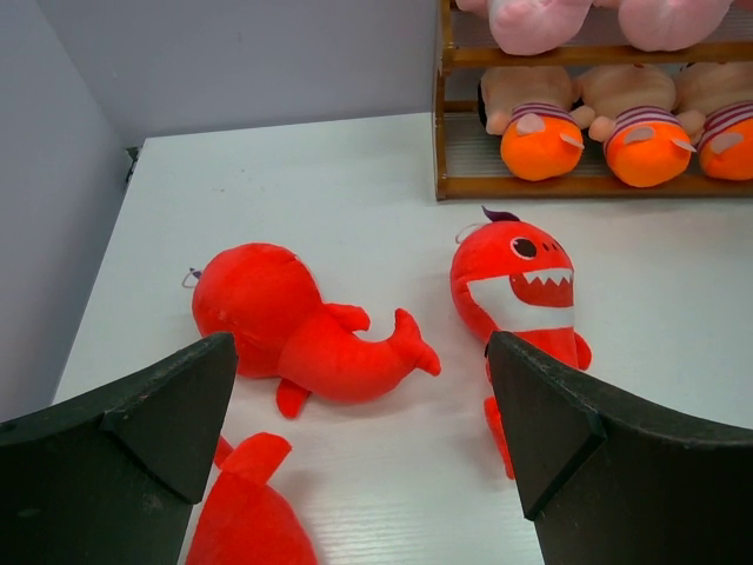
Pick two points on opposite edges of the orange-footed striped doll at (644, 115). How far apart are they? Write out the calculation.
True span ≈ 9.9 cm
Edges: (602, 143), (676, 95)
Apparent span = √((676 − 602)² + (143 − 95)²) = 88 px
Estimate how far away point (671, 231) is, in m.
0.52
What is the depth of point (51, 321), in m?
0.49
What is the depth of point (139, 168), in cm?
62.8
